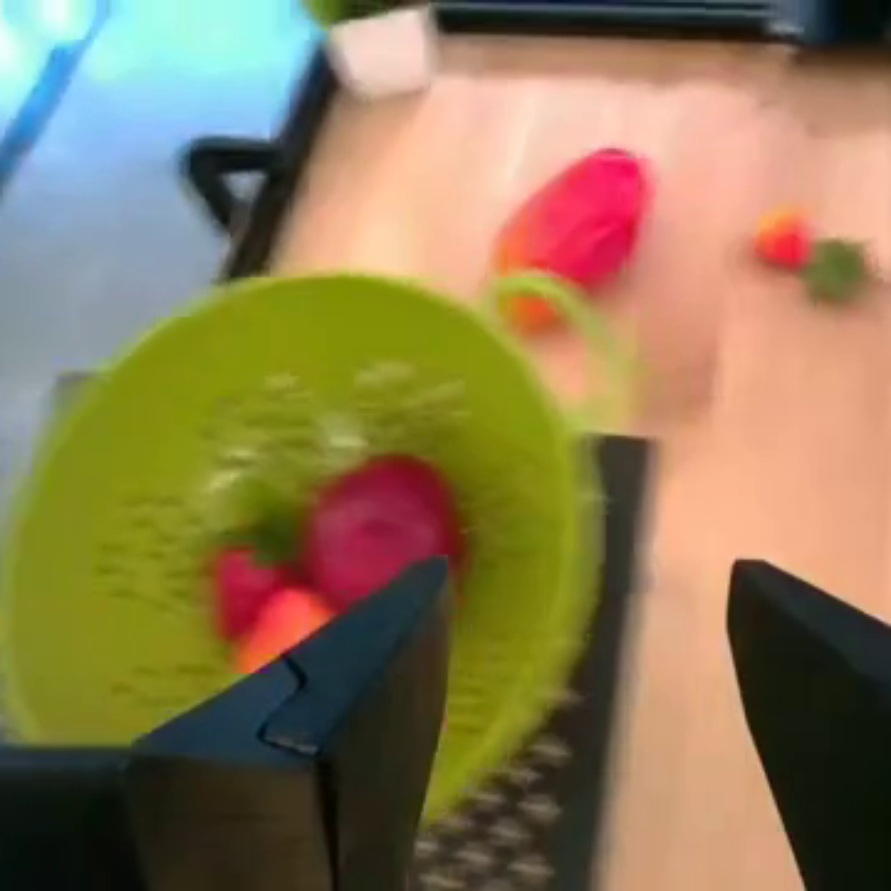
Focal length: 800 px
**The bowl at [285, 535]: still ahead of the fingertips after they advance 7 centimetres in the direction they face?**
Yes.

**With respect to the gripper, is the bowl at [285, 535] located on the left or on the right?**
Left.

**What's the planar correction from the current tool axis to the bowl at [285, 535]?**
Left by 8.2 centimetres, then down by 5.3 centimetres.

